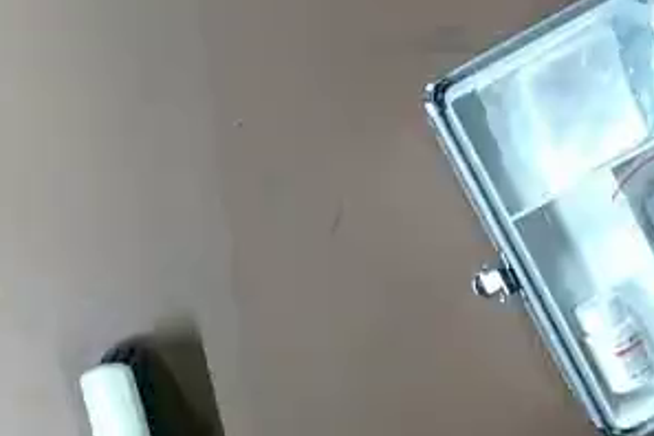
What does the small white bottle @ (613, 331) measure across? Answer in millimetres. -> 35 millimetres
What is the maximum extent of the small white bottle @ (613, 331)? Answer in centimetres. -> 6.1 centimetres
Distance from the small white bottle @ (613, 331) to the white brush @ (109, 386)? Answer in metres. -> 0.348 metres
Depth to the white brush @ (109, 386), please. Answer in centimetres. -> 60.1 centimetres
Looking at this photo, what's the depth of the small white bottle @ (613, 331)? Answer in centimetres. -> 52.6 centimetres
